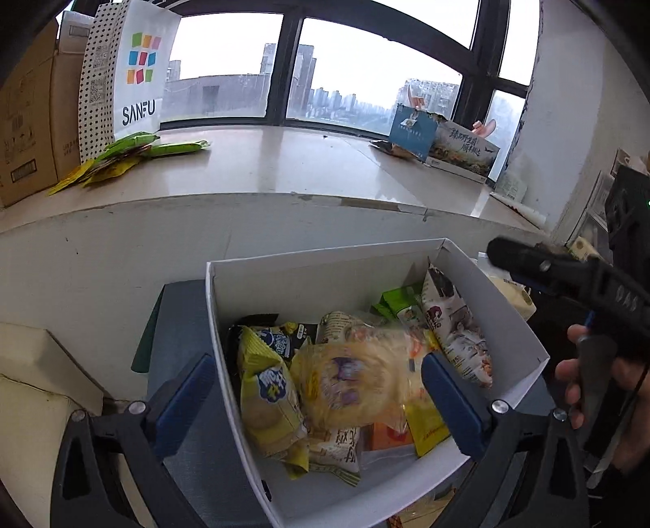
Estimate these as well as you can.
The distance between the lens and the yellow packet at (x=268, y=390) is 13.3 cm.
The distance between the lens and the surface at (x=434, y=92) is 68.5 cm.
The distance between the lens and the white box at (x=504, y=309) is 23.0 cm.
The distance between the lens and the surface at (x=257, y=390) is 12.8 cm.
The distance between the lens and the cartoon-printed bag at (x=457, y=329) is 24.4 cm.
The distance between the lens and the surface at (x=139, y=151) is 30.5 cm.
